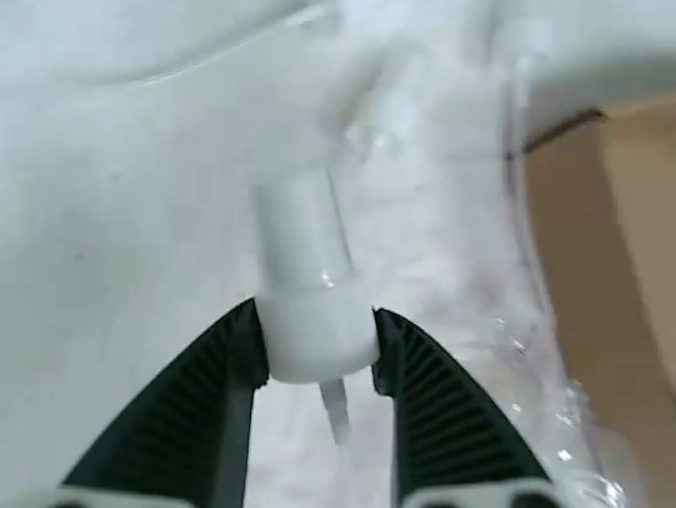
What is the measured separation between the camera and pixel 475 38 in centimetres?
24.2

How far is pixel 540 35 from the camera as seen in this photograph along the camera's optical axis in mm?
248

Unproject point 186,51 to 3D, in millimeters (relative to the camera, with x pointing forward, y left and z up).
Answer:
(223, 59, 79)

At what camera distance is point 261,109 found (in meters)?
0.228

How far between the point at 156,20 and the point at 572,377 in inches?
9.09

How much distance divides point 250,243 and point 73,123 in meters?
0.078

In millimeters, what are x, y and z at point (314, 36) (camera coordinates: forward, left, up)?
(232, 10, 88)

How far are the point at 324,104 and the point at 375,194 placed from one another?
4.3 centimetres

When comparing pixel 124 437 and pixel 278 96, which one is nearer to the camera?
pixel 124 437

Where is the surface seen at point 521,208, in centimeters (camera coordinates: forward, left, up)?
(24.9, -8.1, 2.0)

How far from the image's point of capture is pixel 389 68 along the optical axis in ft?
0.771

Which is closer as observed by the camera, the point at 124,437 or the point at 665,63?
the point at 124,437

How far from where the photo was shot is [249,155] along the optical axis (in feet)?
0.739

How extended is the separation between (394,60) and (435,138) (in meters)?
0.036

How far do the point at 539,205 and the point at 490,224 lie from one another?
0.079 ft

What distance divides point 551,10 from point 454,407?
21.5cm

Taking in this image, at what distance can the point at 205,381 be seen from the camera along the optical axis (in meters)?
0.109

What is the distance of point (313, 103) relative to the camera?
232 mm

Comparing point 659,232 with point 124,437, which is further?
point 659,232

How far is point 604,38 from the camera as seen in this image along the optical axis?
25.9cm

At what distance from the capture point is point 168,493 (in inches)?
3.27
